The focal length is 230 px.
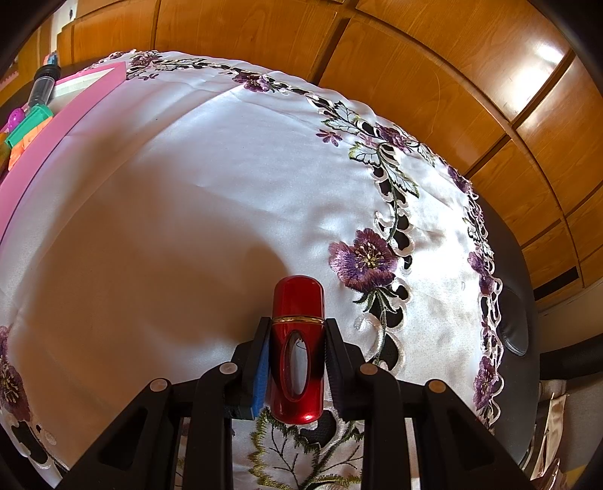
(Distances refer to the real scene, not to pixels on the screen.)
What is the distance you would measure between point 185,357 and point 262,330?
4.3cm

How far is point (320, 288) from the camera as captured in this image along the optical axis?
0.116m

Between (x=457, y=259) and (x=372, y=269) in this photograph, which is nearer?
(x=372, y=269)

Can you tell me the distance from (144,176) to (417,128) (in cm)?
46.0

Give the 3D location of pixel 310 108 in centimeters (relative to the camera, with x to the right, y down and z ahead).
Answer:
(1.7, -19.4, 24.3)

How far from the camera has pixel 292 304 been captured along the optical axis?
0.357 ft

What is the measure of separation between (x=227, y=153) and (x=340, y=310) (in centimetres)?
14.7

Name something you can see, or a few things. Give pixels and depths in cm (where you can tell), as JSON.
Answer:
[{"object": "tray", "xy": [57, 124]}, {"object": "red bottle", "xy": [299, 362], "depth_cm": 9.6}, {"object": "white embroidered cloth", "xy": [211, 211], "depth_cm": 14.1}]

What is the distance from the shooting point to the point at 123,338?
0.090m

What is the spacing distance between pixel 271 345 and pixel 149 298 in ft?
0.228

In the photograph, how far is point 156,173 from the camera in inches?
5.38

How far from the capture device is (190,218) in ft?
0.437

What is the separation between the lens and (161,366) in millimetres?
92

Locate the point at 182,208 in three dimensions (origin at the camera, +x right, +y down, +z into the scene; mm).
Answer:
(-74, -36, 134)

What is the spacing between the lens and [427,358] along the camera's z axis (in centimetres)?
14.5

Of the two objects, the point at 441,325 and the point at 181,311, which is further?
the point at 441,325

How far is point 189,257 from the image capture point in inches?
4.83

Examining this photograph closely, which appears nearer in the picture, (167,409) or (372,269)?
(167,409)
